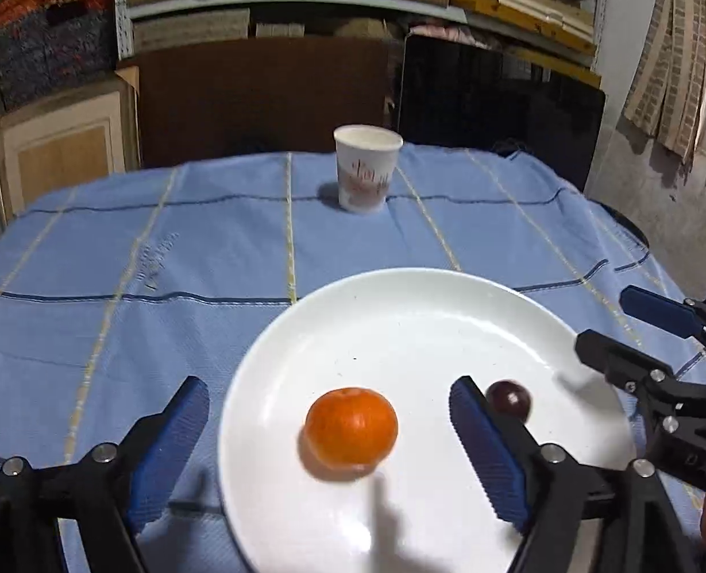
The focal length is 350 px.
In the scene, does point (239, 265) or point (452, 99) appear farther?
point (452, 99)

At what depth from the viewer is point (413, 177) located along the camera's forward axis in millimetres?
464

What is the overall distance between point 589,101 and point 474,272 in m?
1.458

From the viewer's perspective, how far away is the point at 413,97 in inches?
41.06

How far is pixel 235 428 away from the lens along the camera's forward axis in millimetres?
159

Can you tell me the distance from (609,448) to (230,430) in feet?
0.777

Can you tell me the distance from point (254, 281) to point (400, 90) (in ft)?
3.326

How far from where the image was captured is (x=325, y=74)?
100.3cm

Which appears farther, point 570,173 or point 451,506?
point 570,173

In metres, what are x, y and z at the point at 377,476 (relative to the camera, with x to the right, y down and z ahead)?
(0.015, 0.105, 0.175)

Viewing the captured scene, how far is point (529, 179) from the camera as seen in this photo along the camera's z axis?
527 mm

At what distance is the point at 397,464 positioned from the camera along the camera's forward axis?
0.182m

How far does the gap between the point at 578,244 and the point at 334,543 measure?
1.388 feet

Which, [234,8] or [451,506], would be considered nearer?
[451,506]

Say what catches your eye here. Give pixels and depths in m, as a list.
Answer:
- orange (352, 426): 0.152 m
- plate (420, 313): 0.258 m

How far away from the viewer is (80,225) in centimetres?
32.2

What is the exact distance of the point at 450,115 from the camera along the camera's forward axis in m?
1.094

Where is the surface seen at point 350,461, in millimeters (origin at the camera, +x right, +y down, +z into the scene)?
(0, 79, 147)
